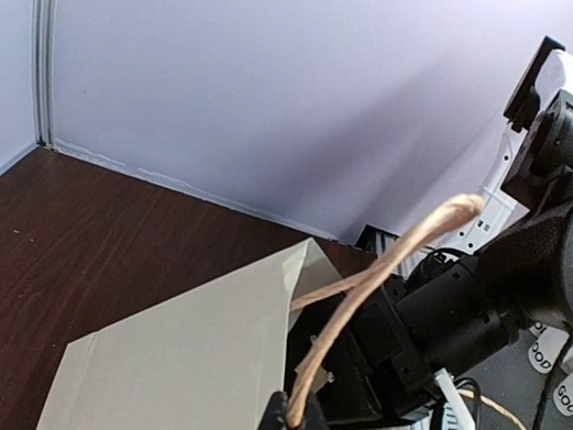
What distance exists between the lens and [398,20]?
487 mm

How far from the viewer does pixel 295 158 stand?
64.5 cm

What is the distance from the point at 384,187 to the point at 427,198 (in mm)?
86

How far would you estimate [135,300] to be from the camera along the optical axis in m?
0.448

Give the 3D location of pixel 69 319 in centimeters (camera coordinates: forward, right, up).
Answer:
(39.3, -26.8, -12.9)

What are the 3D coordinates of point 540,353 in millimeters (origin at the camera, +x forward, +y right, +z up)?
(516, 448, -244)

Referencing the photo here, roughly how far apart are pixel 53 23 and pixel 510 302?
78.3cm

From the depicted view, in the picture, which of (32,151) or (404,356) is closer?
(404,356)

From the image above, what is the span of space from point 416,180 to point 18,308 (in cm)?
65.6

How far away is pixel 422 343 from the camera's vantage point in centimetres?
17.0

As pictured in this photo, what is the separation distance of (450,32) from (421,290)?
0.469 metres

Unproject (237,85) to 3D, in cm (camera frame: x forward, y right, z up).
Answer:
(58.2, -8.2, 21.4)

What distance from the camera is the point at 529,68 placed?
1.072ft

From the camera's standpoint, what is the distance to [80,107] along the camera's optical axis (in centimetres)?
63.5

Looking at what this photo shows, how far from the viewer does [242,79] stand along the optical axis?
575mm

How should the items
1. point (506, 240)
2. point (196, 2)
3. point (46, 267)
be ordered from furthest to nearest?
point (196, 2), point (46, 267), point (506, 240)

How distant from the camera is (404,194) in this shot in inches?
25.86

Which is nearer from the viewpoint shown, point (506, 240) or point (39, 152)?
point (506, 240)

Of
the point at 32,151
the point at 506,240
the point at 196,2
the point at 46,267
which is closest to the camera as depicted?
the point at 506,240

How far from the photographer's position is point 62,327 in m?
0.381

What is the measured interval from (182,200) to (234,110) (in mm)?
181

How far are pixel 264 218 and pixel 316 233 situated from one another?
0.105 m

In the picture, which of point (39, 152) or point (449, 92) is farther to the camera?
point (39, 152)
